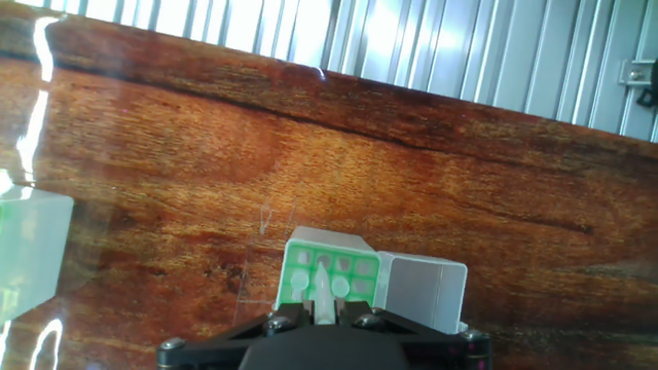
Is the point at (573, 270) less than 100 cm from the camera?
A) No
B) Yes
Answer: B
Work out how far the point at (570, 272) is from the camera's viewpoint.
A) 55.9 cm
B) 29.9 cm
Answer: A
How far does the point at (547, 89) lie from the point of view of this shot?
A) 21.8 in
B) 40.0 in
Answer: A
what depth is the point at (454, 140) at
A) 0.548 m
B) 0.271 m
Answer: A
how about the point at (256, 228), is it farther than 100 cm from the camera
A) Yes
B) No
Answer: B
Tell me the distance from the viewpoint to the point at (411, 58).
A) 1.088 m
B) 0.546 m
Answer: B
